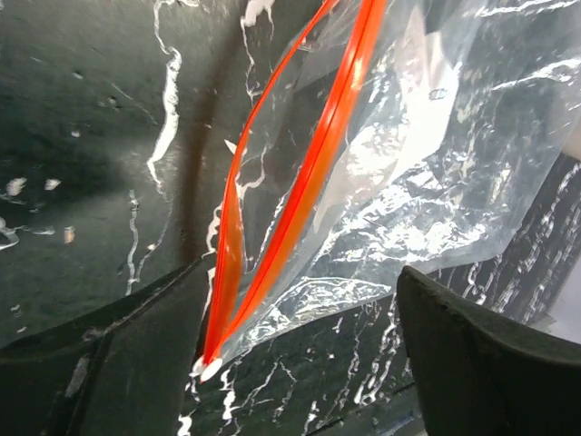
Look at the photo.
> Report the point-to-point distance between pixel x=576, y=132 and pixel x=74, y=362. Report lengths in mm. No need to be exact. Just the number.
420
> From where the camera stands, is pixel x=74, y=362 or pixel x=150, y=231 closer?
pixel x=74, y=362
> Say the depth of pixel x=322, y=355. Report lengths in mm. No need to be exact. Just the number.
328
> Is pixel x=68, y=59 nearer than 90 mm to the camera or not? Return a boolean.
false
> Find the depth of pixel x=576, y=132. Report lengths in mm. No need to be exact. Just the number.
345
